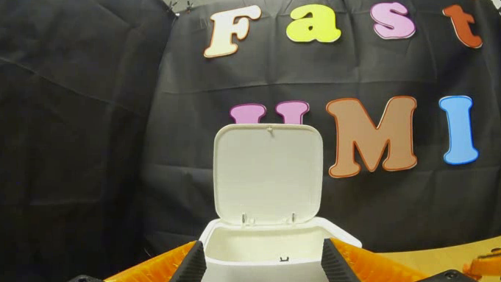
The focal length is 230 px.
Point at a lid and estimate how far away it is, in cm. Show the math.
Position in the image: (268, 153)
Opposite edges: (212, 174), (321, 174)
Apparent size = 321 − 212 = 109 px
Real size ≈ 18.9 cm
Depth = focal length × real size ÷ apparent size = 230 × 18.9 ÷ 109 = 39.9 cm
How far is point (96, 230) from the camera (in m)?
0.570
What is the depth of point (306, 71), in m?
0.828
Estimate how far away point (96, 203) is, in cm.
59.6
